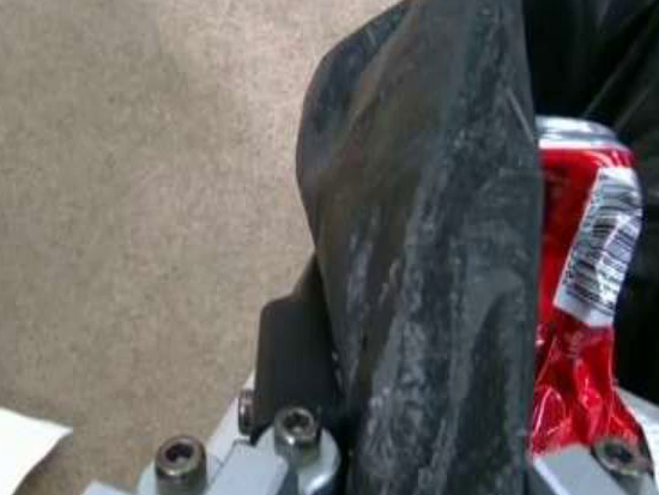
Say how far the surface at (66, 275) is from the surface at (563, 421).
0.404 m
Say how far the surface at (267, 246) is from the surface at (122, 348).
0.163 m
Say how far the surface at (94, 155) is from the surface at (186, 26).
0.192 m
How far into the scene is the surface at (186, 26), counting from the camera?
0.656 m
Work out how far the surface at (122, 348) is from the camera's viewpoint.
0.442 m
